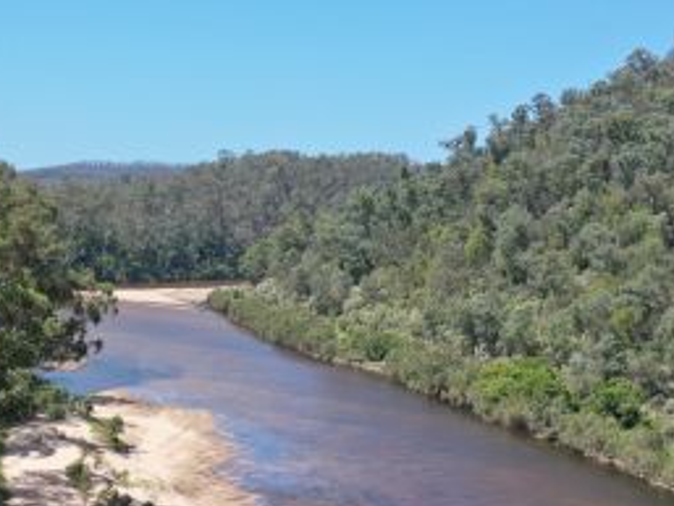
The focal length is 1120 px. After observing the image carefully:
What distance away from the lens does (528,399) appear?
8319cm

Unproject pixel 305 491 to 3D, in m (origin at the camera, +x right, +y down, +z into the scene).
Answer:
(-1.86, 13.05, 62.60)

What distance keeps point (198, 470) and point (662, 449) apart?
27491 mm

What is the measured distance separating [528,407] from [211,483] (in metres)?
28.5

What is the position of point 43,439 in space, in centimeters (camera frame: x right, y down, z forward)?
(-1770, 1129, 6641)

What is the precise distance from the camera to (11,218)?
2399 inches

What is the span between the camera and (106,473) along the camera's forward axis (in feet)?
199

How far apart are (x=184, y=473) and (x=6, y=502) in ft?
45.2

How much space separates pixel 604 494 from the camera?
6575 cm

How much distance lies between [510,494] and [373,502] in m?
8.14

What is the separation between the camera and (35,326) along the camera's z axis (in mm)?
51542

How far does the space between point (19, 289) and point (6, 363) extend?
460 centimetres

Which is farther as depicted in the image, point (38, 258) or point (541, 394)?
point (541, 394)

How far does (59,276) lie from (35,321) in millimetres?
21555

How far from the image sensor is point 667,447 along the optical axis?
71008 mm

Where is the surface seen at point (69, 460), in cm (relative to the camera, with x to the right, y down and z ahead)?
(-1513, 1177, 6256)

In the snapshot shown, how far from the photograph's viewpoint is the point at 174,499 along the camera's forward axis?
189ft

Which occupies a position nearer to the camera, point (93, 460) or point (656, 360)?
point (93, 460)

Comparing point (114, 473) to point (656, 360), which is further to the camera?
point (656, 360)

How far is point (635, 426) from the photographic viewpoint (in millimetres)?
75767

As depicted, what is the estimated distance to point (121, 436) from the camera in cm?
7135
